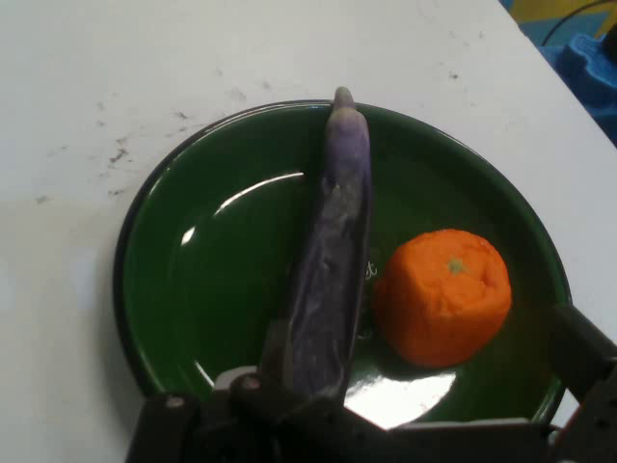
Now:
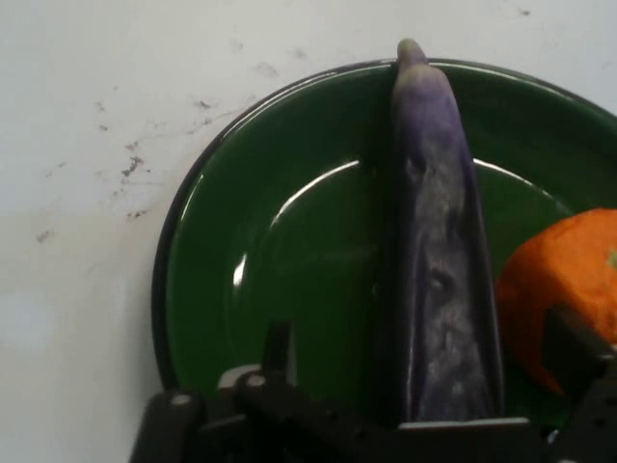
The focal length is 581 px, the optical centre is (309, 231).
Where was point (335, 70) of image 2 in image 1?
[284, 103]
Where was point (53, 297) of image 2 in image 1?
[43, 246]
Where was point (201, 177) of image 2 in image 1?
[167, 169]
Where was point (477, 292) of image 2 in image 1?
[353, 277]
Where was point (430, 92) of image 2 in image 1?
[350, 129]
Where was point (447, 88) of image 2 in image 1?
[364, 127]
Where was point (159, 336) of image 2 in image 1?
[117, 278]
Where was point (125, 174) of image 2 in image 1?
[112, 161]
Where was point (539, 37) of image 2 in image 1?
[462, 96]
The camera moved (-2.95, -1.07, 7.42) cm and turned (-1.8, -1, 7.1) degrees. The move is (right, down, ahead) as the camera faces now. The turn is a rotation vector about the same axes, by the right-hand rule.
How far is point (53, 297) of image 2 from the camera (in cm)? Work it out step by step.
In image 1: (43, 246)
Lens distortion: small
With the camera's turn undone = (43, 246) rotated by (1.8, 1, -7.1) degrees = (58, 260)
Disparity in y = 260 - 297 = -37 px
Pixels from centre = 260 - 231 = 29 px
Depth = (focal length × move down - pixels from centre × move ahead) / disparity = (581 × (-1.07) - 29 × 7.42) / (-37) = (-621.67 - 215.18) / (-37) = -836.85 / (-37) = 22.6 cm
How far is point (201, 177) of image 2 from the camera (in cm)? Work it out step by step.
In image 1: (167, 169)
Lens distortion: small
With the camera's turn undone = (167, 169) rotated by (1.8, 1, -7.1) degrees = (170, 168)
Disparity in x = 170 - 201 = -31 px
Pixels from centre = 170 - 309 = -139 px
Depth = (focal length × move right - pixels from centre × move ahead) / disparity = (581 × (-2.95) - (-139) × 7.42) / (-31) = (-1713.95 - (-1031.38)) / (-31) = -682.57 / (-31) = 22.0 cm
